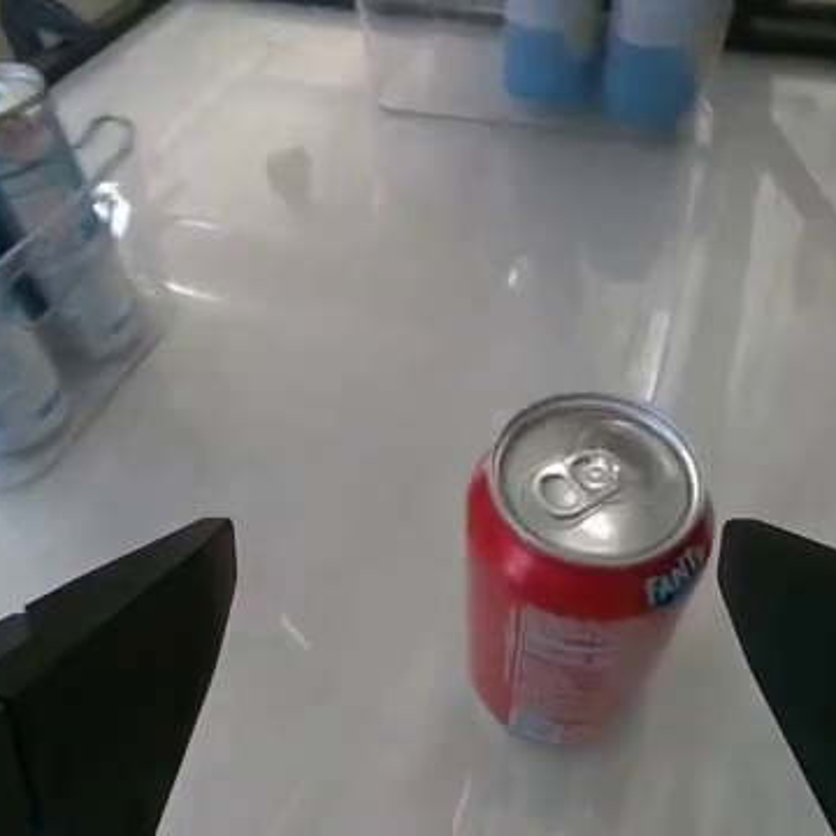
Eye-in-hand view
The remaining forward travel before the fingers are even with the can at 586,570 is 2.6 in.
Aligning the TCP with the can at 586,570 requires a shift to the right.
